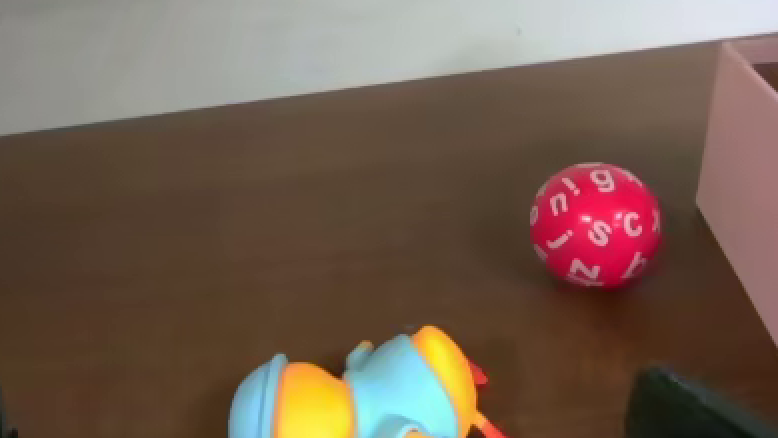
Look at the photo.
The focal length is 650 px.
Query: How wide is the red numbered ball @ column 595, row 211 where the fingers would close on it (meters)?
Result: around 0.06 meters
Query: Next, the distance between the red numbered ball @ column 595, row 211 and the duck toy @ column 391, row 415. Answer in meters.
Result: around 0.15 meters
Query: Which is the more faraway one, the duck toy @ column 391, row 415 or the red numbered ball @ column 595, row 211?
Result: the red numbered ball
